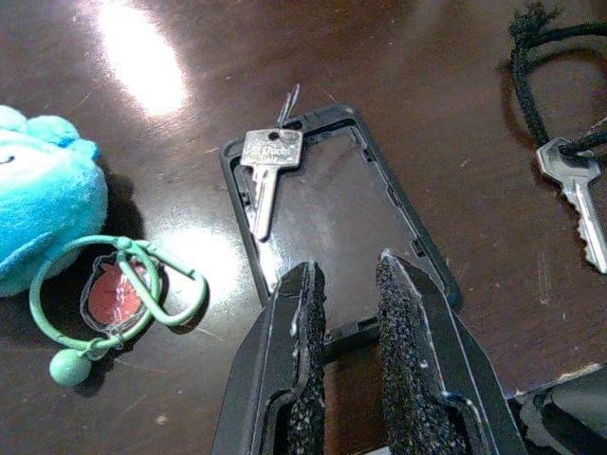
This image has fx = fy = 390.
the spot at pixel (286,376) camera depth: 7 centimeters
the spot at pixel (160,169) depth (from camera): 18 centimeters
the spot at pixel (79,63) → the spot at pixel (206,242) length: 17 centimeters
sensor-to-spot at pixel (79,63) distance: 24 centimeters
the spot at pixel (206,242) z-depth: 15 centimeters
the spot at pixel (6,379) depth (from camera): 14 centimeters
the spot at pixel (241,169) depth (from camera): 17 centimeters
the spot at pixel (551,332) camera range: 12 centimeters
